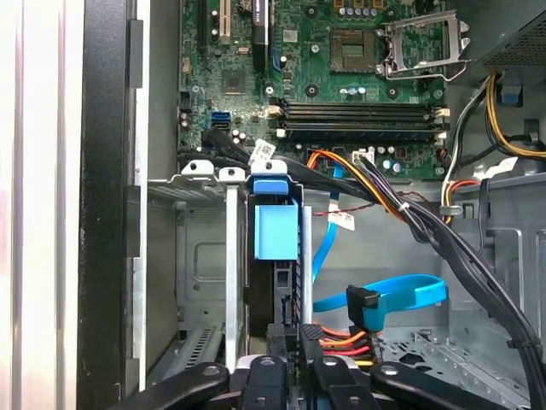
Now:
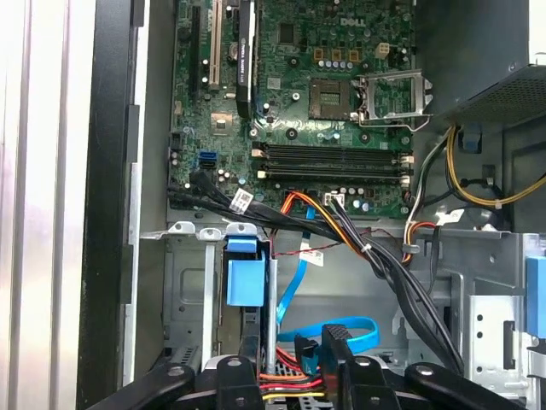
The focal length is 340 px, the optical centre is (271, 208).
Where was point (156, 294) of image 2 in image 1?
[168, 269]
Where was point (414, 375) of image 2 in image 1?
on the gripper
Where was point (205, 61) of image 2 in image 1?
[214, 13]
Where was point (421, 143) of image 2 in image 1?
[455, 98]
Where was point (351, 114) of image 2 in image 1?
[377, 67]
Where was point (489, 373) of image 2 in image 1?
out of view
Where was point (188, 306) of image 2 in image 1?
[203, 284]
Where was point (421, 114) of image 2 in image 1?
[456, 60]
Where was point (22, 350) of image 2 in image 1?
[25, 336]
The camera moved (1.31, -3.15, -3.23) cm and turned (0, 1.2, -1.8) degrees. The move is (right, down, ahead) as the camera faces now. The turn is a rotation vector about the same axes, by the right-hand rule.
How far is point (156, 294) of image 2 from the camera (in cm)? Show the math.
Same point in image 1: (168, 269)
Lens distortion: small
Without the rotation = (168, 269) rotated by (0, -1.2, 1.8) degrees = (158, 266)
Shift in y = 266 - 294 = -28 px
Pixels from centre = 266 - 208 = 58 px
Depth = (focal length * move down - pixels from centre * move ahead) / shift = (340 * (-3.15) - 58 * (-3.23)) / (-28) = (-1071 - (-187.34)) / (-28) = -883.66 / (-28) = 31.6 cm
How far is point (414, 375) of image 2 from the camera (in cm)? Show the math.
Same point in image 1: it moves with the camera, so can't triangulate
Estimated depth ≈ 10.6 cm
